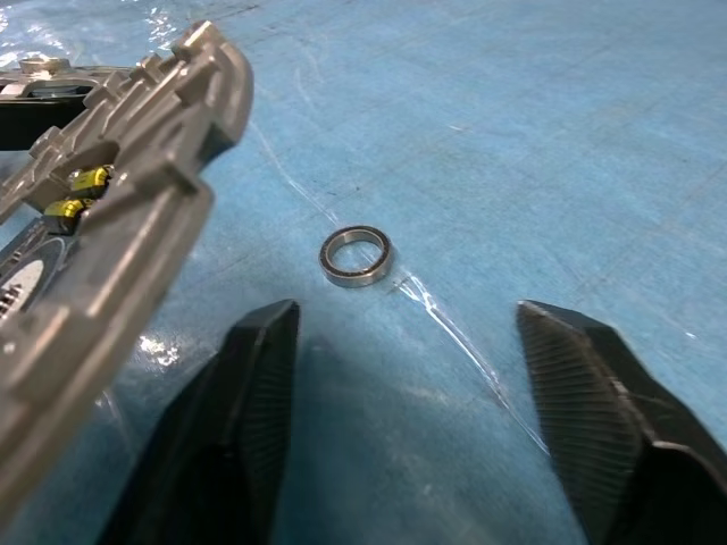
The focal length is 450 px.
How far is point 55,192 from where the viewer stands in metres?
0.105

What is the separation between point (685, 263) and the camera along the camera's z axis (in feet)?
0.381

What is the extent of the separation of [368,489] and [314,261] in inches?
2.59

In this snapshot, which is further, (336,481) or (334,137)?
(334,137)

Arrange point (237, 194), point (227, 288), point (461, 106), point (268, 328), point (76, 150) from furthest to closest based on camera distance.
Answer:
point (461, 106), point (237, 194), point (227, 288), point (76, 150), point (268, 328)

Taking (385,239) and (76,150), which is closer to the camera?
(76,150)

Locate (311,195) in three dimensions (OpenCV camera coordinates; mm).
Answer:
(-15, -26, 152)

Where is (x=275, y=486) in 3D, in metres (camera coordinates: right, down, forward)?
(-0.015, 0.039, 0.080)

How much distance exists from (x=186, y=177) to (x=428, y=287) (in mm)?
73

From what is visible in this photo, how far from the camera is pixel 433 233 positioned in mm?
133

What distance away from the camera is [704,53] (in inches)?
7.41

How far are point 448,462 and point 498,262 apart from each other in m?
0.056

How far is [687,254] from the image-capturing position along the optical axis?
0.118 metres

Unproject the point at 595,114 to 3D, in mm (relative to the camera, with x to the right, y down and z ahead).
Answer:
(89, -59, 166)

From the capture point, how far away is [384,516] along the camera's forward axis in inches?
3.34

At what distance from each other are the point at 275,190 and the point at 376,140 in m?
0.044

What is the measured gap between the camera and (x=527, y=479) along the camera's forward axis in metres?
0.085

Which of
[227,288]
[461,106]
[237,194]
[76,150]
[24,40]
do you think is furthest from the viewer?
[24,40]

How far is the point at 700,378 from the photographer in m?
0.094

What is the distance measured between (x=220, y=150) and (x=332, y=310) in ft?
0.189

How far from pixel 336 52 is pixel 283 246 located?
142 millimetres

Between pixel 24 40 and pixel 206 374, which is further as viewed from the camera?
pixel 24 40

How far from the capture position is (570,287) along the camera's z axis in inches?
4.50
